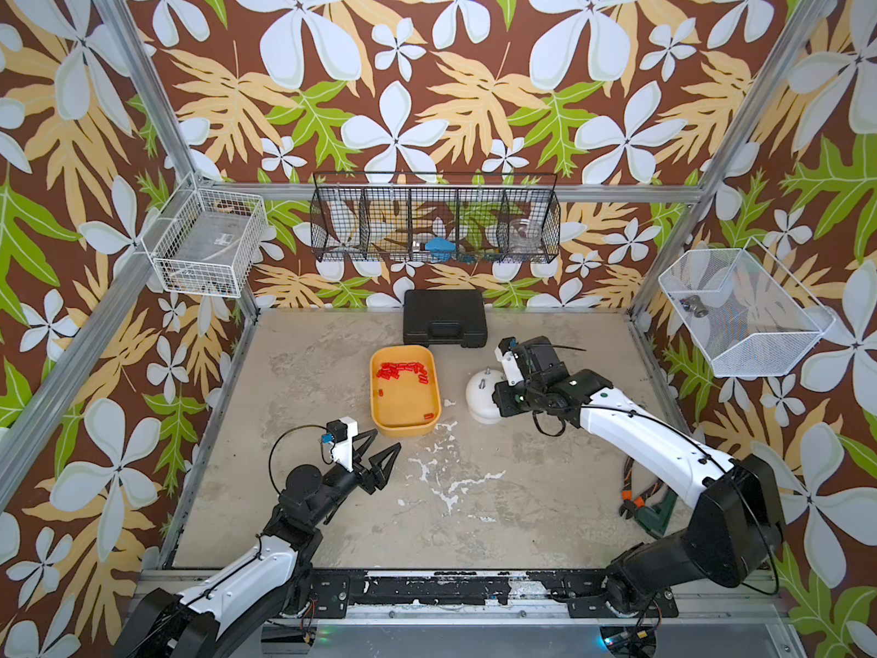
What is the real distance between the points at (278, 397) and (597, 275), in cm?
95.4
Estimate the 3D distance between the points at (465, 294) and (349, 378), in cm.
42.0
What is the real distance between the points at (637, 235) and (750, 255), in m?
0.288
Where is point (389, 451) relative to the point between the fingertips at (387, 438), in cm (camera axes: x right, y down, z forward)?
0.8, 1.3, -5.1
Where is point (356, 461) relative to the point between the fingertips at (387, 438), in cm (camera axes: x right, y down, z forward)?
-5.2, 2.9, -6.6
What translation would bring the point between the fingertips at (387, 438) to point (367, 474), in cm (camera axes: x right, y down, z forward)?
-2.8, 4.5, -8.9
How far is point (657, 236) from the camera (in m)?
1.067
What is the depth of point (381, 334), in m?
1.172
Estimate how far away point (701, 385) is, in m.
0.980
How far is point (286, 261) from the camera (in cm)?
112.6
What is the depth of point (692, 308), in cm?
86.9
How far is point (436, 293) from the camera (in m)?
1.194
